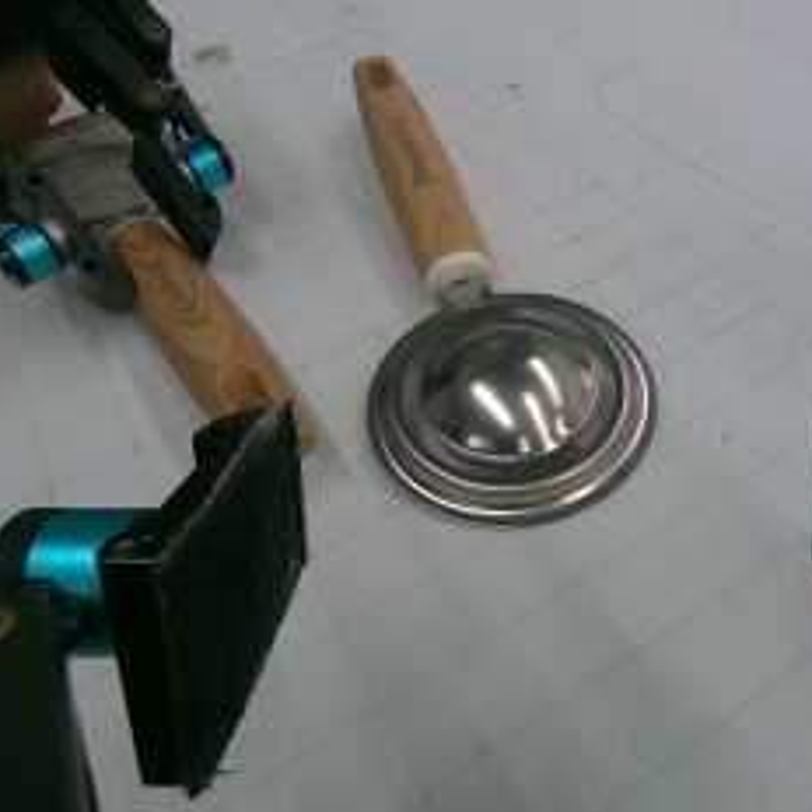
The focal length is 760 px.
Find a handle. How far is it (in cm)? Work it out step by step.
Position in the image: (425, 187)
Endpoints: (388, 192), (449, 167)
Size in the image = √((449 - 388)² + (192 - 167)²) = 66 px
True size ≈ 2.1 cm
Depth = focal length · true size / size in the image = 760 · 2.1 / 66 = 24.2 cm
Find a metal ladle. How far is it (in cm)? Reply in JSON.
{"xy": [512, 390], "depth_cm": 19.4}
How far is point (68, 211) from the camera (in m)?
0.21
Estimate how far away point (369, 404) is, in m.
0.20
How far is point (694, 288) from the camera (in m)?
0.22
